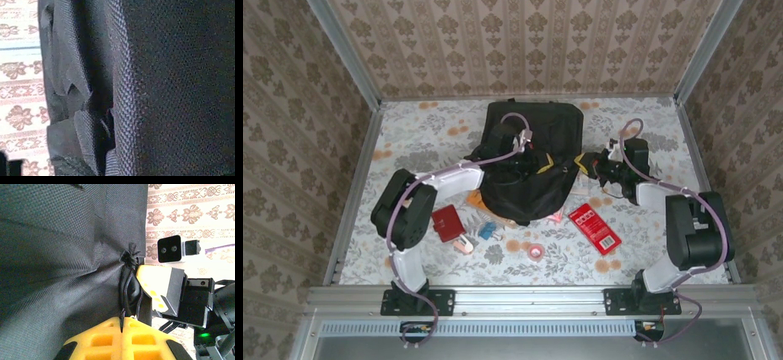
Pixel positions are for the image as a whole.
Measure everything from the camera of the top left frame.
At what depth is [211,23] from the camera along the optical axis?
0.095 metres

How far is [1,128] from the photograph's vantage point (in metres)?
0.818

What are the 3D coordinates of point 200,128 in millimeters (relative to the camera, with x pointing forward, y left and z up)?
(87, -23, -11)

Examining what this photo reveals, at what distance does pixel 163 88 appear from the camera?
82 mm

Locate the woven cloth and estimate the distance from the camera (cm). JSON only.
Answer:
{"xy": [227, 48], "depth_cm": 9.7}

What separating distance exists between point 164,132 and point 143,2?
3.4 cm

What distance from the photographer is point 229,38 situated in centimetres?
9.8

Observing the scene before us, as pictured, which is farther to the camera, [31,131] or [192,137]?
[31,131]

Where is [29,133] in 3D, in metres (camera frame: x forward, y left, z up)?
(0.832, 0.230, -0.121)

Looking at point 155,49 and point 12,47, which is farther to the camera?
point 12,47

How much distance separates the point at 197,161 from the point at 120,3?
1.85 inches

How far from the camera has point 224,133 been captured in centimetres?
9.2

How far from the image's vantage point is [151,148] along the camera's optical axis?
0.259ft

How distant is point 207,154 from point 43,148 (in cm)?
78.7

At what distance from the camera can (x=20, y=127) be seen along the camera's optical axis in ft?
2.726

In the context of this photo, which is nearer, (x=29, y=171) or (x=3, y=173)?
(x=3, y=173)

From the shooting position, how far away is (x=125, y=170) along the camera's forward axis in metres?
0.079

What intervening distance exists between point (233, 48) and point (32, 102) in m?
0.806
